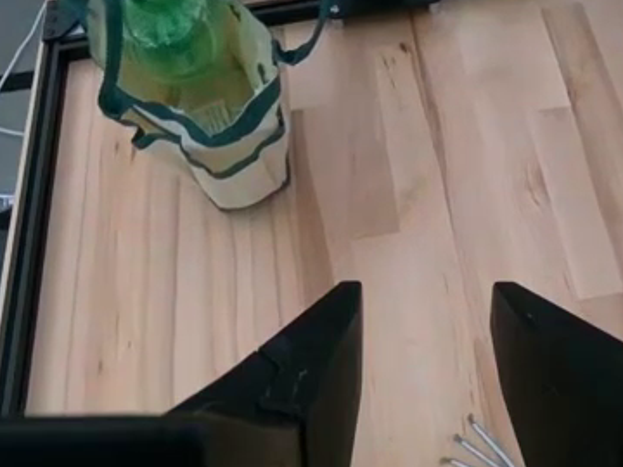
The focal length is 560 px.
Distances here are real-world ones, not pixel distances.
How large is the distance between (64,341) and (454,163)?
15.34 inches

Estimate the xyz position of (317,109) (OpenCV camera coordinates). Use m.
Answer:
(0.007, -0.127, 0.572)

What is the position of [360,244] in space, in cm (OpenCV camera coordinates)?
(4.6, 1.0, 50.8)

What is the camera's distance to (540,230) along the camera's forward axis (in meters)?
0.478

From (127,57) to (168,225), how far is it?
0.580ft

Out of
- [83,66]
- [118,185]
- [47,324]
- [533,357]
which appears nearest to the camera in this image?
[533,357]

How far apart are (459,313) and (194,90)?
278 mm

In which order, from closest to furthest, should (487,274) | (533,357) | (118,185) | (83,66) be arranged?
(533,357), (487,274), (118,185), (83,66)

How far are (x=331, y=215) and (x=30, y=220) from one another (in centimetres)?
29.2

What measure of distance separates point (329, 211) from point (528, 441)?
1.462ft

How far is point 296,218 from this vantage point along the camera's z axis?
0.531 meters

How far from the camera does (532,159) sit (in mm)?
505

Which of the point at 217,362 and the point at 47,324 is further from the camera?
the point at 47,324

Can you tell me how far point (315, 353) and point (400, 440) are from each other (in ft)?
1.307

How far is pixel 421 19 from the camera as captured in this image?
23.25 inches

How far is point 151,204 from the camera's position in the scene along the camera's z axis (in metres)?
0.568

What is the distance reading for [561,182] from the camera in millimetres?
490

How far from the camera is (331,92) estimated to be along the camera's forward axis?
577 millimetres

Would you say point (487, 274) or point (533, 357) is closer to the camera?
point (533, 357)

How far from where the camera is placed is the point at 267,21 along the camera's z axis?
0.622 metres

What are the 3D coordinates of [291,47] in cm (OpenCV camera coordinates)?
(-2.1, -20.3, 61.0)

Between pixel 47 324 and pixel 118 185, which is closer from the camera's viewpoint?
pixel 47 324

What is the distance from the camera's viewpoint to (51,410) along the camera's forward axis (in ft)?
1.672
